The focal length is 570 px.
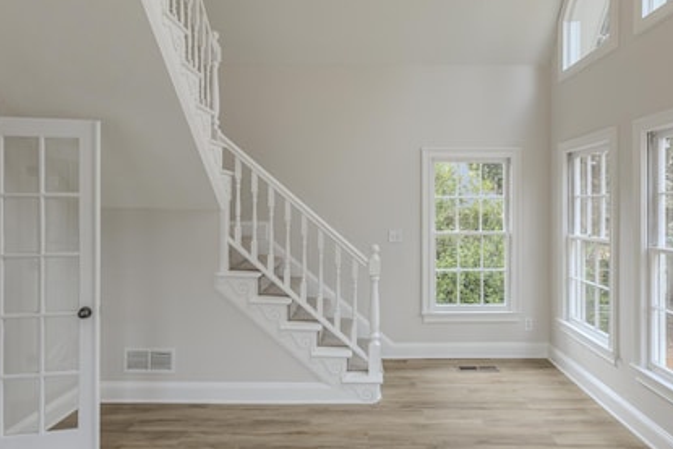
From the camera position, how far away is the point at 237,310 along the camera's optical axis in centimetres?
437

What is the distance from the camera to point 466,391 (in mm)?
4564

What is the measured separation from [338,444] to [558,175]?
3185 millimetres

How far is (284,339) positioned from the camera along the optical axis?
171 inches

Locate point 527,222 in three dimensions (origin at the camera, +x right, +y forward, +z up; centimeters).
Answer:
(187, 549, 2)

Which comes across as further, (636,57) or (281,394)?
(281,394)

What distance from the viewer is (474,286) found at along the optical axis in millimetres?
5593

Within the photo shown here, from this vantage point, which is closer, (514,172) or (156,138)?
(156,138)

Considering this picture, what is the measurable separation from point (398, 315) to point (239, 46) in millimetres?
2963

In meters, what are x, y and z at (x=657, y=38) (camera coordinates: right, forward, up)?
(1.93, 3.31, 1.12)

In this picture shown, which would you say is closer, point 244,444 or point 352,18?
point 244,444

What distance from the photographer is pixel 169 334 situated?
14.5 ft

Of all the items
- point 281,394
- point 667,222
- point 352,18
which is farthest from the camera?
point 352,18

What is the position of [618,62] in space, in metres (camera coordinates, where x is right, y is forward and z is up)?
(1.95, 3.83, 1.12)

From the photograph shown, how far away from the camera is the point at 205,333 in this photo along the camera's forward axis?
4410 millimetres

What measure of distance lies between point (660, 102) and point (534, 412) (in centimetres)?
226

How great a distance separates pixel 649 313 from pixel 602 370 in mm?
853

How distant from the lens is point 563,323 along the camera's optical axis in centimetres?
512

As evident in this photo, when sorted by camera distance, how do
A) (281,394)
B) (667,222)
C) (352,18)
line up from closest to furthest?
1. (667,222)
2. (281,394)
3. (352,18)

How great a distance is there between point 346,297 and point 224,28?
2.70m

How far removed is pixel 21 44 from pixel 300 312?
8.56ft

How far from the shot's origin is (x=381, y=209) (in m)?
5.53

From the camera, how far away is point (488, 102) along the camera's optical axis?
5.47 metres
